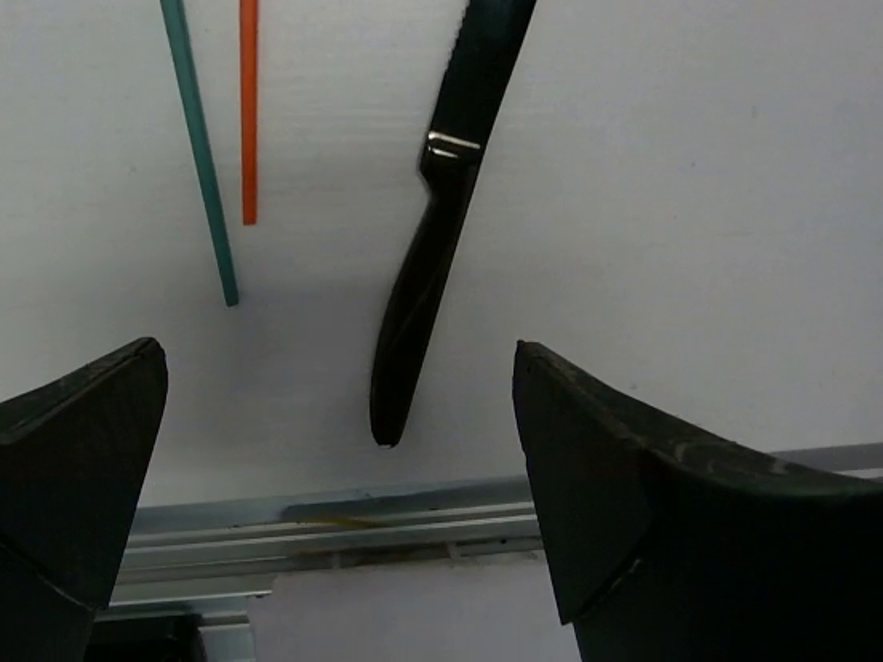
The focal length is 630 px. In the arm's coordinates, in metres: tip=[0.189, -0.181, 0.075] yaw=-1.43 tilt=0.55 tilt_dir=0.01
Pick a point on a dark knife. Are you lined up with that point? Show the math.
Dark knife: at (496, 15)
Going straight down, the gripper lands at: (329, 270)
Error right in the image ≈ 0.050 m
Error up in the image ≈ 0.079 m
Image right, in the arm's axes = (cos(yaw), sin(yaw)) = (cos(-1.43), sin(-1.43)) = (0.140, -0.990)
Image up, in the arm's axes = (-sin(yaw), cos(yaw)) = (0.990, 0.140)
Move = error right × image right + error up × image up = 0.050 × (0.140, -0.990) + 0.079 × (0.990, 0.140) = (0.085, -0.038) m
Target = tip + move = (0.189, -0.181) + (0.085, -0.038) = (0.274, -0.219) m
Length of the move = √(0.085² + (-0.038)²) = 0.093 m
Lined up (within 0.02 m)? 0.093 ≥ 0.02, so no
